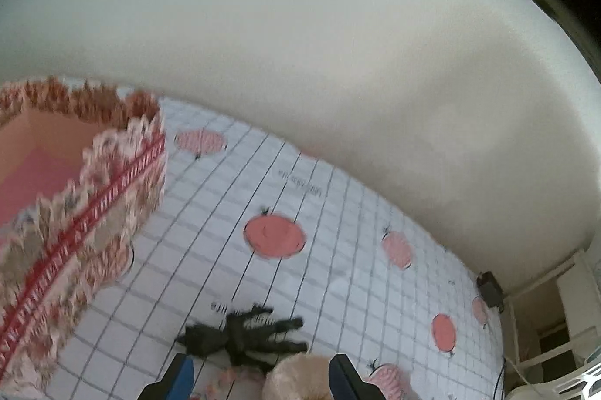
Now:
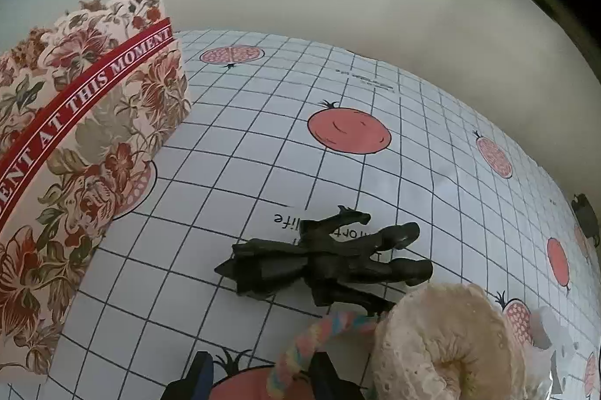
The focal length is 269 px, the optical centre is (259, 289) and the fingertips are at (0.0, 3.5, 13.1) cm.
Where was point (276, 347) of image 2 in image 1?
[206, 386]
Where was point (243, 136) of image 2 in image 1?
[197, 234]
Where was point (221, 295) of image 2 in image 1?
[174, 353]
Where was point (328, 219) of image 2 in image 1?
[243, 314]
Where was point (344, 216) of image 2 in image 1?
[254, 312]
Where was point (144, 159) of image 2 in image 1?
[126, 242]
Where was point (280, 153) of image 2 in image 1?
[221, 254]
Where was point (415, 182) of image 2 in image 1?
[314, 279]
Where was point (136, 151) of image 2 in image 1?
[123, 238]
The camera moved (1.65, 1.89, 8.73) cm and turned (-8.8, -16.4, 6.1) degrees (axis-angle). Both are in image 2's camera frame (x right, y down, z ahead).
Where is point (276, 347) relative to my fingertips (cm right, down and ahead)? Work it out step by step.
In image 1: (206, 386)
Lens distortion: too large to triangulate
Estimated depth: about 13.3 cm
Right of the camera = (x - centre x) * depth / focal length = (276 - 259) * 13.3 / 269 = 0.8 cm
Down from the camera = (y - centre y) * depth / focal length = (347 - 289) * 13.3 / 269 = 2.9 cm
From the fingertips = (right, down, depth) - fingertips = (0.8, 2.9, 13.3) - (0.0, 3.5, 13.1) = (0.8, -0.6, 0.2) cm
Between the fingers? yes
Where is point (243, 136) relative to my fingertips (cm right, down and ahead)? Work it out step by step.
In image 1: (197, 234)
Lens distortion: too large to triangulate
Estimated depth: about 17.2 cm
Right of the camera: about -1.2 cm
Down from the camera: about -11.2 cm
From the fingertips = (right, down, depth) - fingertips = (-1.2, -11.2, 17.2) - (0.0, 3.5, 13.1) = (-1.2, -14.7, 4.1) cm
Between the fingers? no
